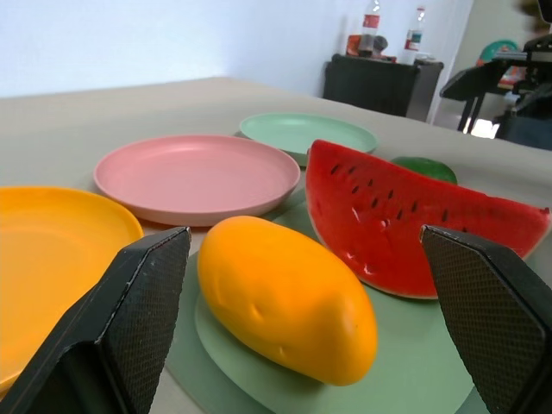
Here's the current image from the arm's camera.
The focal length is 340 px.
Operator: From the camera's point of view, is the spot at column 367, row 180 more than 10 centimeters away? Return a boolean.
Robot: True
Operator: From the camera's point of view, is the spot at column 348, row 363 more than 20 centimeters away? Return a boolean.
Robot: False
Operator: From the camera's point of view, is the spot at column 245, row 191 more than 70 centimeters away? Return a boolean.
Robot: False
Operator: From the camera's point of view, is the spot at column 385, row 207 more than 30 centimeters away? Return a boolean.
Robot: False
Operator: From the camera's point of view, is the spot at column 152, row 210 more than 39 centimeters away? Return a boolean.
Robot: False
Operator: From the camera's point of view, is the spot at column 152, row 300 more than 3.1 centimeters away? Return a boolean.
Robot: True
